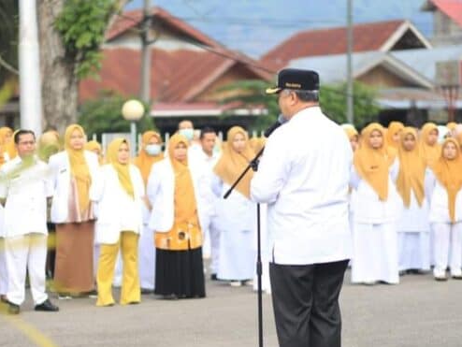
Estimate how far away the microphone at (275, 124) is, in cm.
773.4
